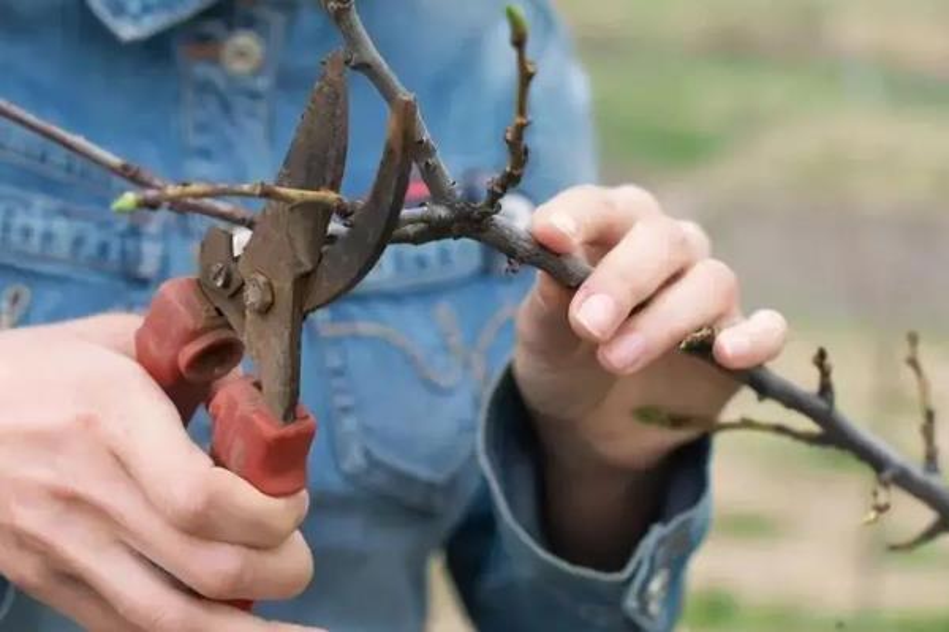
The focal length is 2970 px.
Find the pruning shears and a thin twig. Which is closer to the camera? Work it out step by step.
Pruning shears: at (274, 294), depth: about 87.3 cm
Thin twig: at (220, 191), depth: about 77.4 cm
Compare the depths: 77.4 < 87.3
Closer: thin twig
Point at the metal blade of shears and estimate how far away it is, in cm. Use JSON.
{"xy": [283, 245], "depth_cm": 86.7}
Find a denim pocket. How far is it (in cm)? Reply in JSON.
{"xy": [410, 383], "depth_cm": 115.9}
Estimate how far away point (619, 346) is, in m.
0.983
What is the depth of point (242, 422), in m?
0.889
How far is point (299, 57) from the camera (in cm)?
115.0
